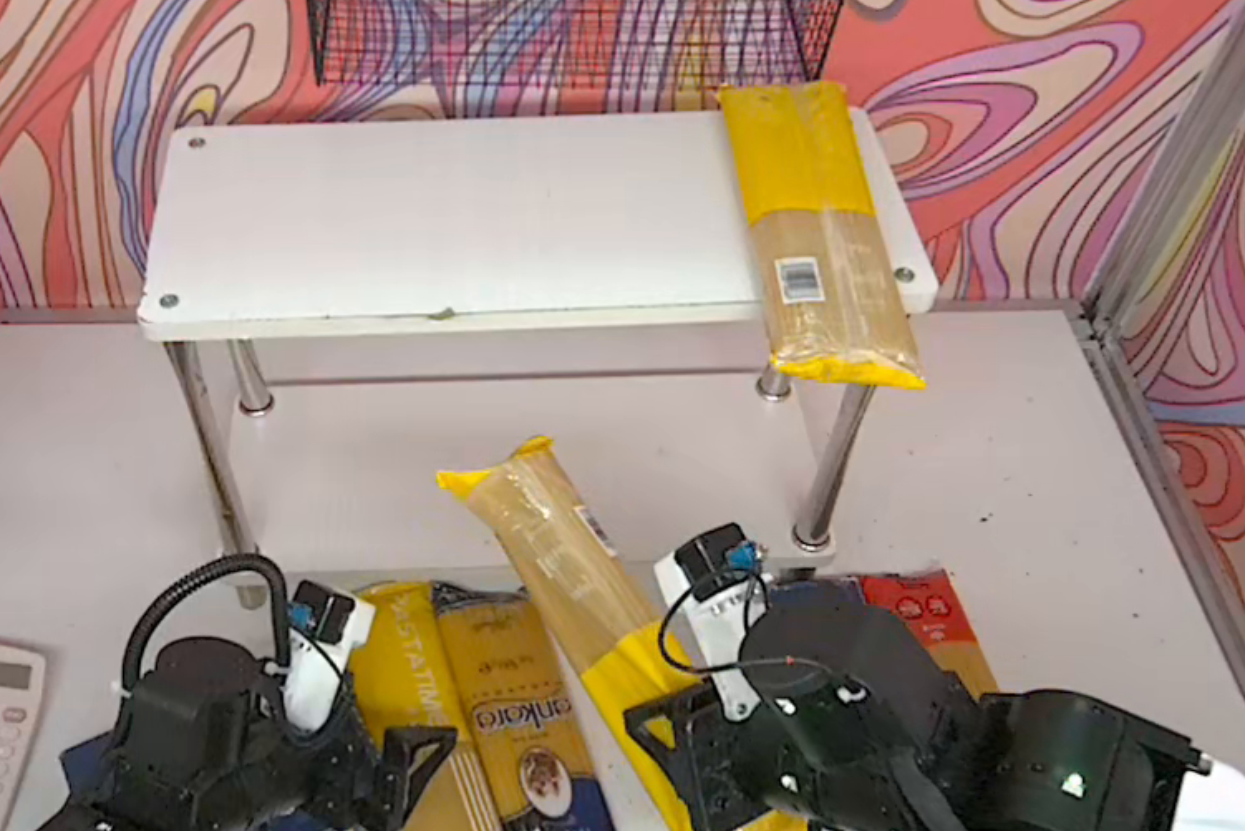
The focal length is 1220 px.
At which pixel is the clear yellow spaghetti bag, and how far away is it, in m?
(831, 291), 0.727 m
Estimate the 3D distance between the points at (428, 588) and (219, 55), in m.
0.497
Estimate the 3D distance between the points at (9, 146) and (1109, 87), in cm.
100.7
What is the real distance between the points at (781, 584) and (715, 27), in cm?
48.2
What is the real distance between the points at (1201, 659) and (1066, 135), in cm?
48.9
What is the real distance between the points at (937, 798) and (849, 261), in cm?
35.5
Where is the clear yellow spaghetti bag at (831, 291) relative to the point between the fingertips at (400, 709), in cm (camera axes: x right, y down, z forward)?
26.6, -27.7, -12.0
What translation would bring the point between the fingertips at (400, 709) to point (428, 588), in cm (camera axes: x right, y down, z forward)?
1.3, -6.4, 15.8
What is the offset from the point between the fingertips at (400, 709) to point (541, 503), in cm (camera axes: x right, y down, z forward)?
9.2, -15.0, -11.0
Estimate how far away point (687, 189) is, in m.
0.828
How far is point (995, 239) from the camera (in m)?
1.244
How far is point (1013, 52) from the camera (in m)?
1.073
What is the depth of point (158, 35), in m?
1.044
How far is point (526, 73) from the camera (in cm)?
110.0
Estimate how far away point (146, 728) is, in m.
0.654
